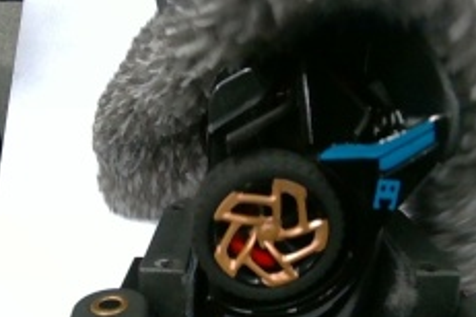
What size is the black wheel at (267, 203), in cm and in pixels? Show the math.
True size ≈ 2.5 cm
Edges: (267, 151), (267, 301)
Size in pixels = 301 - 151 = 150 px
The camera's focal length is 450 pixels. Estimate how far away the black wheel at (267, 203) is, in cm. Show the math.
Distance = focal length × true size / size in pixels = 450 × 2.5 / 150 = 7.5 cm
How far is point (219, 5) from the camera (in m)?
0.071
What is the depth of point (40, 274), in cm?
20.5
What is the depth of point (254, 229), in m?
0.074
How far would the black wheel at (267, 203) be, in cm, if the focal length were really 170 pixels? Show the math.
Distance = focal length × true size / size in pixels = 170 × 2.5 / 150 = 2.8 cm
